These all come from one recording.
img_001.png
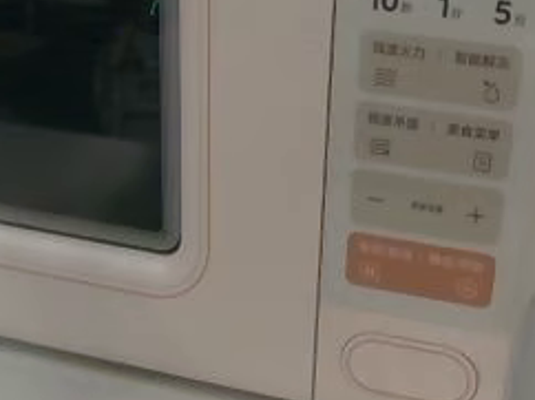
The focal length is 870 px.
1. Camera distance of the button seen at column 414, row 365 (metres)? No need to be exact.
Approx. 0.36 metres
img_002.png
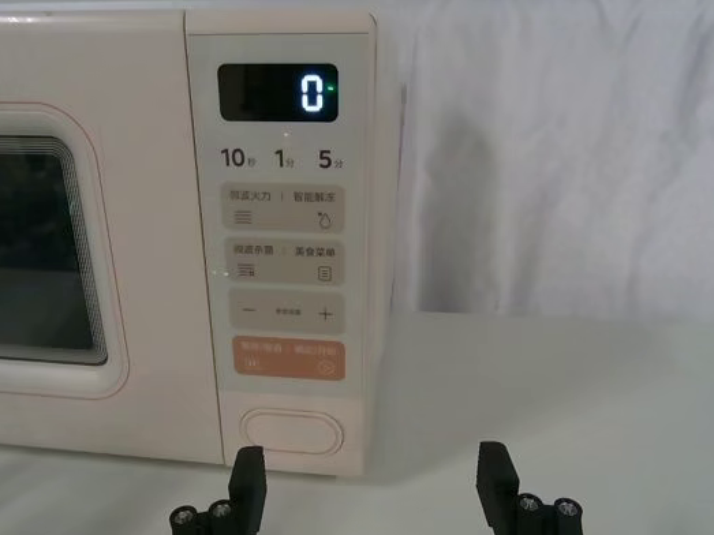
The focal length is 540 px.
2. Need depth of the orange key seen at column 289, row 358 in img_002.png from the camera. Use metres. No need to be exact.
Approx. 0.28 metres
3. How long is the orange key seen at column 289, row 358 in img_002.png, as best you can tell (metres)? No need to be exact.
Approx. 0.06 metres
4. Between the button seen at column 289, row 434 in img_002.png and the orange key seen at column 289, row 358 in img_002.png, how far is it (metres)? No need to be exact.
Approx. 0.05 metres
